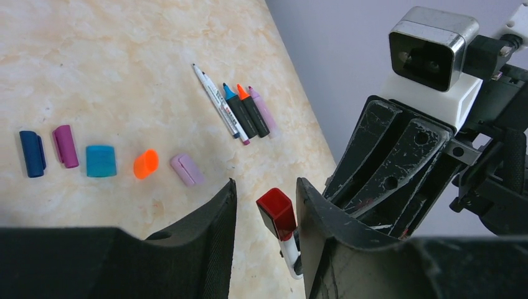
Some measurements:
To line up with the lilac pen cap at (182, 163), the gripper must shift left.
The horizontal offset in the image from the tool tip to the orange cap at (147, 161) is 130 mm to the left.
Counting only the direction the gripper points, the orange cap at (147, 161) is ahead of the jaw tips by 95 mm.
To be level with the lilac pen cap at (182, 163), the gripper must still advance 118 mm.
